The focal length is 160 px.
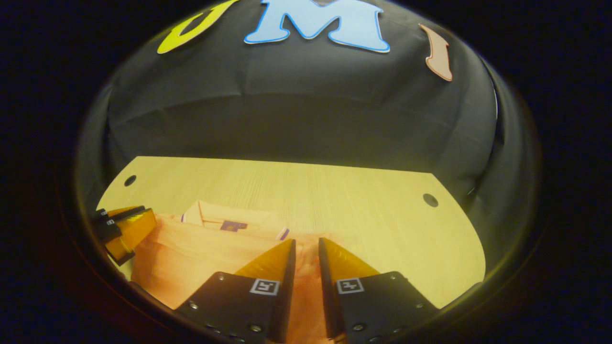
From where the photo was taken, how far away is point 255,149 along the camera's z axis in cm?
37.4

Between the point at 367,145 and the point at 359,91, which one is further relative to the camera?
the point at 367,145

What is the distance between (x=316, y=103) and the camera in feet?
1.016

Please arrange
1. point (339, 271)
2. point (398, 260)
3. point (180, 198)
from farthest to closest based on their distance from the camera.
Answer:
point (180, 198)
point (398, 260)
point (339, 271)

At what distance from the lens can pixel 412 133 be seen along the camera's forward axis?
34.8 cm

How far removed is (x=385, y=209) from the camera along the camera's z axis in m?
0.279

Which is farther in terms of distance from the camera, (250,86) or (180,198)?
(250,86)

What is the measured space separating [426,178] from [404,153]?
0.450 feet

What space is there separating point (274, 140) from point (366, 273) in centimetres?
35.4

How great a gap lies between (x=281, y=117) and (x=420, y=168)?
0.481m

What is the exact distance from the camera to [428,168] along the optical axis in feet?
1.378

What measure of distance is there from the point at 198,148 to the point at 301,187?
33.1cm

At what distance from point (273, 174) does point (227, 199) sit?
0.122 metres

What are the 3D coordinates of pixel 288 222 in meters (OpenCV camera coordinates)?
(-0.029, 0.085, 0.234)

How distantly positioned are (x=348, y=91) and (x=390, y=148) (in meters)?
0.213

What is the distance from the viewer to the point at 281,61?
9.57 inches

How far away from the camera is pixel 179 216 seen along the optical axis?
0.189 m

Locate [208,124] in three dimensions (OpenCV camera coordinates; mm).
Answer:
(-260, -153, 320)

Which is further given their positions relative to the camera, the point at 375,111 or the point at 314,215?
the point at 375,111

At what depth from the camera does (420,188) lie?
1.135ft

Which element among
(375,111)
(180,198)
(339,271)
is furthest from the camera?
(375,111)

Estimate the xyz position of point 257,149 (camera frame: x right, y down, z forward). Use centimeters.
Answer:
(-12.7, -7.8, 37.3)

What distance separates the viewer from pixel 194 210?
20.1cm
